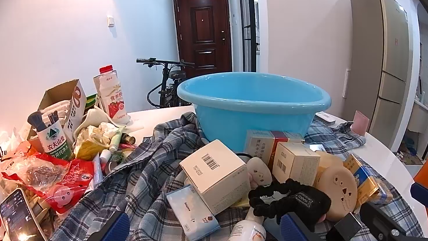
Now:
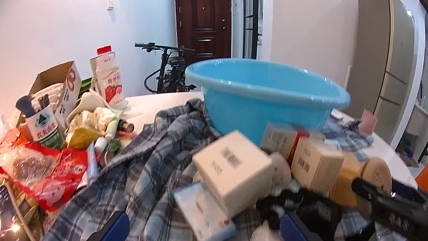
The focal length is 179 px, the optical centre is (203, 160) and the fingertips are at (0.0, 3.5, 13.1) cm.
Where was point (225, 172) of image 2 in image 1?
[204, 174]
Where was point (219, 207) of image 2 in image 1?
[204, 206]
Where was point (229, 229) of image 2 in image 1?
[213, 224]
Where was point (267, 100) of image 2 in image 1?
[247, 111]
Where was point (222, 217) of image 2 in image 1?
[206, 214]
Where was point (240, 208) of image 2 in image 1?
[222, 206]
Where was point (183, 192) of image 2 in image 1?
[174, 194]
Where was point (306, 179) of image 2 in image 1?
[283, 178]
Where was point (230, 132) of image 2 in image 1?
[212, 141]
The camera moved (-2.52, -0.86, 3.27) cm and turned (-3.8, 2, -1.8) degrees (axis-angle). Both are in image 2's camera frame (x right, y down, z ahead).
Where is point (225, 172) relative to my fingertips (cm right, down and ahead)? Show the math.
Same point in image 1: (204, 174)
Lens distortion: small
Without the rotation = (204, 174) rotated by (3.8, -2, 1.8) degrees = (198, 162)
Disparity in x = 198 - 225 = -27 px
Pixels from centre = 198 - 203 = -5 px
Depth = (focal length * move right - pixels from centre * move ahead) / disparity = (179 * (-2.52) - (-5) * 3.27) / (-27) = (-451.08 - (-16.35)) / (-27) = -434.73 / (-27) = 16.1 cm
Right of the camera = (x - centre x) * depth / focal length = (225 - 203) * 16.1 / 179 = 2.0 cm
Down from the camera = (y - centre y) * depth / focal length = (172 - 160) * 16.1 / 179 = 1.1 cm
From the fingertips = (right, down, depth) - fingertips = (2.0, 1.1, 16.1) - (0.0, 3.5, 13.1) = (2.0, -2.4, 3.0) cm
Between the fingers? no
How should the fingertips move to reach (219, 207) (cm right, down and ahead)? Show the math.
Same point in image 1: (204, 206)
Lens distortion: small
Without the rotation = (204, 206) rotated by (3.8, -2, 1.8) degrees = (197, 193)
Disparity in x = 197 - 219 = -22 px
Pixels from centre = 197 - 203 = -6 px
Depth = (focal length * move right - pixels from centre * move ahead) / disparity = (179 * (-2.52) - (-6) * 3.27) / (-22) = (-451.08 - (-19.62)) / (-22) = -431.46 / (-22) = 19.6 cm
Right of the camera = (x - centre x) * depth / focal length = (219 - 203) * 19.6 / 179 = 1.8 cm
Down from the camera = (y - centre y) * depth / focal length = (207 - 160) * 19.6 / 179 = 5.1 cm
From the fingertips = (right, down, depth) - fingertips = (1.8, 5.1, 19.6) - (0.0, 3.5, 13.1) = (1.8, 1.6, 6.5) cm
Between the fingers? no
